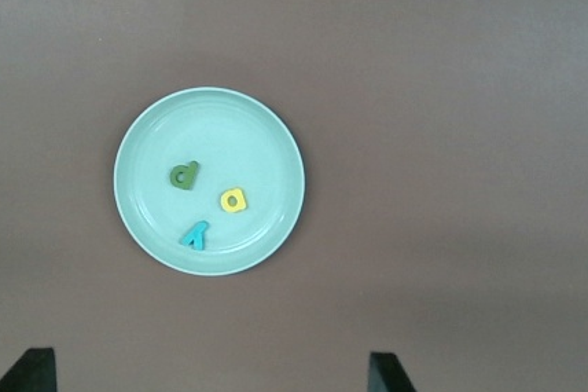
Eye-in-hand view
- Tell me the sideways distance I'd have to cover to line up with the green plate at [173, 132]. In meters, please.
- 0.068 meters left.
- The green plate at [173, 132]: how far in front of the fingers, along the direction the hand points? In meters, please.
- Roughly 0.409 meters.
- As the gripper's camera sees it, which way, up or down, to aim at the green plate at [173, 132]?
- Up.
